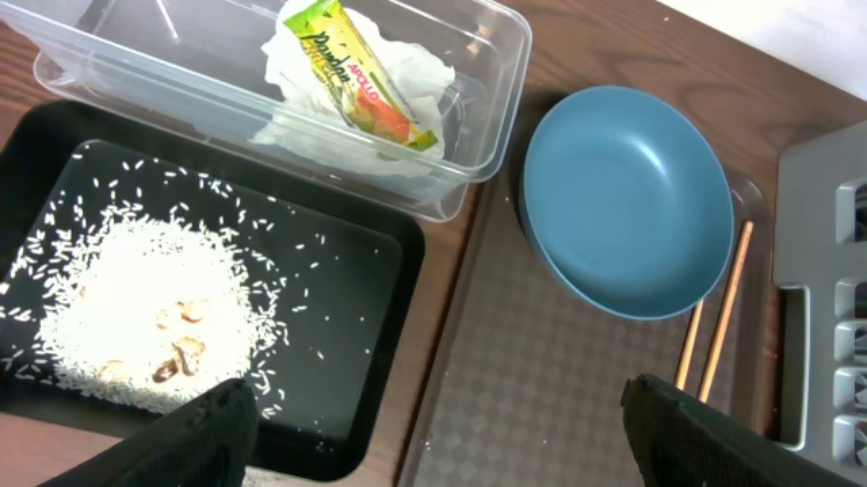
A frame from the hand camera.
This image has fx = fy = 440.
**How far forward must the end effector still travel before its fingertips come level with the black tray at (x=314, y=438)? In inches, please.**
5.9

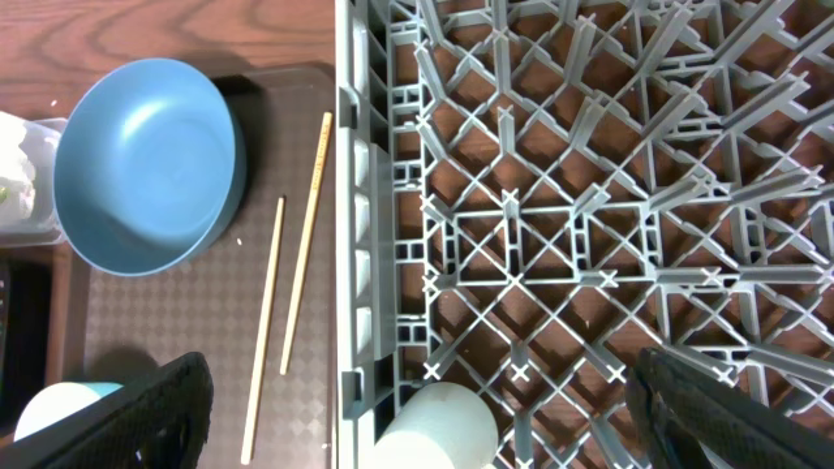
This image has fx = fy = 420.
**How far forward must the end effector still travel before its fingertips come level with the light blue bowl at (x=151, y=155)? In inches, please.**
13.9

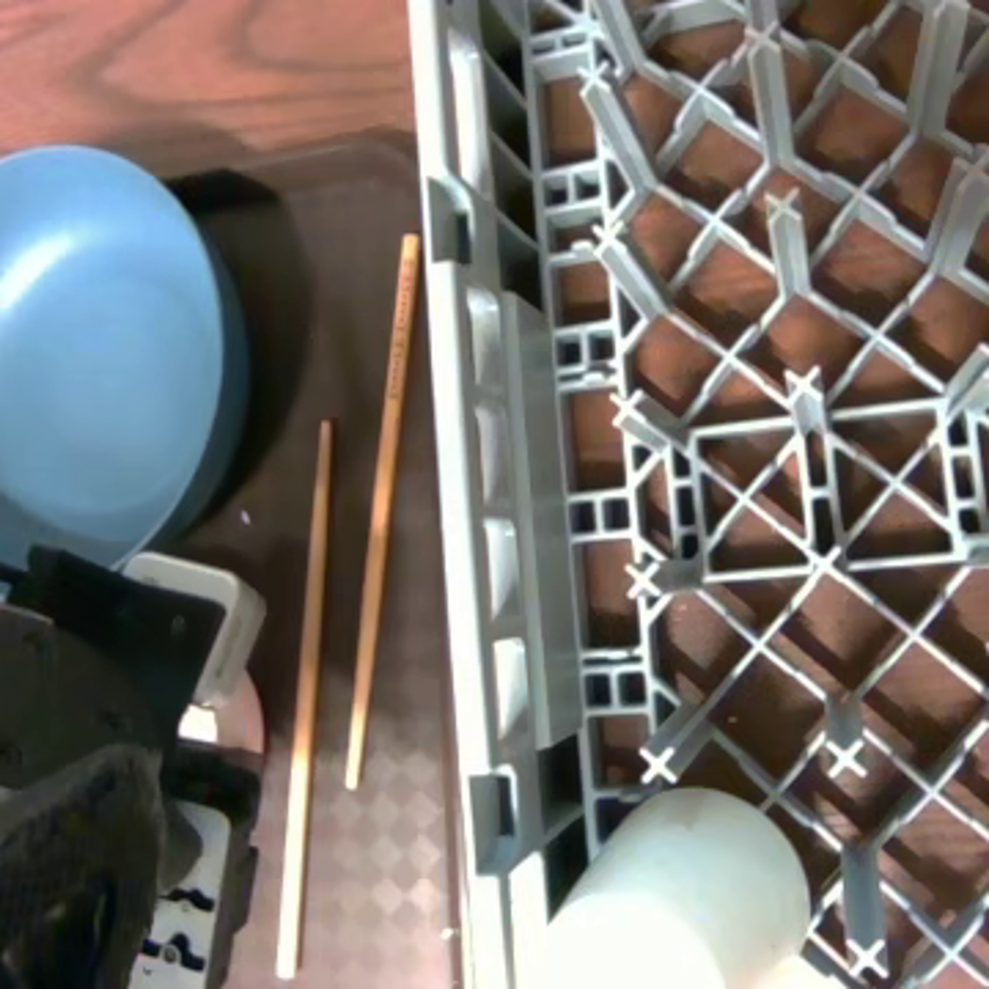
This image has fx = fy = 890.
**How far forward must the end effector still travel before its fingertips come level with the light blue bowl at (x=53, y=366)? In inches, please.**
13.9

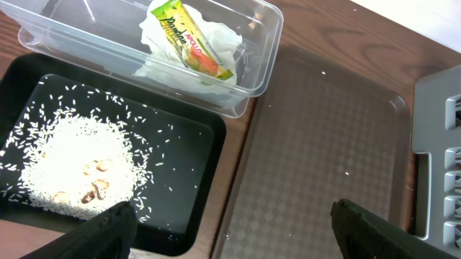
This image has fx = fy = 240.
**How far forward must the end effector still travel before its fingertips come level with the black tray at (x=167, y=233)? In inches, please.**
5.9

